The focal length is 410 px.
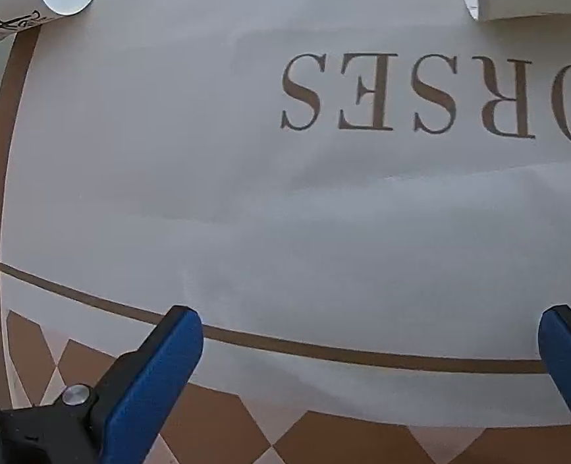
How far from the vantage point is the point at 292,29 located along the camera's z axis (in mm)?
140

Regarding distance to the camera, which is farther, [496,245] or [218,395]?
[218,395]

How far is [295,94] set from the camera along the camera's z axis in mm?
138

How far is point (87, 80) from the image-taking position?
0.177m

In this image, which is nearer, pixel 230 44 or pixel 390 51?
pixel 390 51

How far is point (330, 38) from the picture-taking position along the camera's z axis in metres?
0.134

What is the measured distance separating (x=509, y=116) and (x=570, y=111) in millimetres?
23

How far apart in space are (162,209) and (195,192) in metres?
0.017

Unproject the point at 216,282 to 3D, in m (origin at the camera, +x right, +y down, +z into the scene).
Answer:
(-0.026, 0.019, 0.147)

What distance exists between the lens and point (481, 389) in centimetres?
11.4

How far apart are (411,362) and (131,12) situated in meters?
0.198

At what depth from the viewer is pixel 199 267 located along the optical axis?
149 millimetres

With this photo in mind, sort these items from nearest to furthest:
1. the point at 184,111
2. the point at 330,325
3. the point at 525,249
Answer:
the point at 525,249
the point at 330,325
the point at 184,111

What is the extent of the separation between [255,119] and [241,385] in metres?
0.098

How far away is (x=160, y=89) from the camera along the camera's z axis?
0.160 metres

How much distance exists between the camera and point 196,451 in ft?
0.494

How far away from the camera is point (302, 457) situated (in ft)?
0.442

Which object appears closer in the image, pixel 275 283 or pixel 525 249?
pixel 525 249

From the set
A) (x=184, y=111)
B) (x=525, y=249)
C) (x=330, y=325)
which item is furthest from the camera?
(x=184, y=111)

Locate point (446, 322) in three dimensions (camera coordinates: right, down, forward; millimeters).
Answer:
(50, 30, 119)

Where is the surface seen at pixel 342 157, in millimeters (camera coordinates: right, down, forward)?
(19, -25, 132)

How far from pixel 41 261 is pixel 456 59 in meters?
0.212

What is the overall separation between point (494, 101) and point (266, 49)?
0.087 metres
